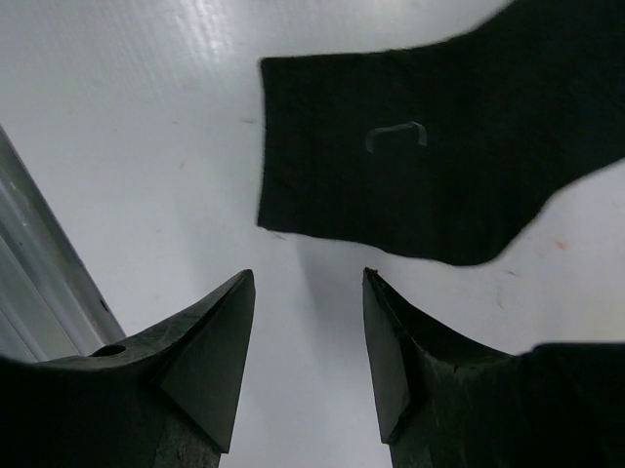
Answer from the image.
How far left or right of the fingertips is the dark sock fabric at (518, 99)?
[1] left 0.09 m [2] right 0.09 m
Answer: [2] right 0.09 m
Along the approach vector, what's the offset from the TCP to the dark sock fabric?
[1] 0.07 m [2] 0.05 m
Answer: [1] 0.07 m
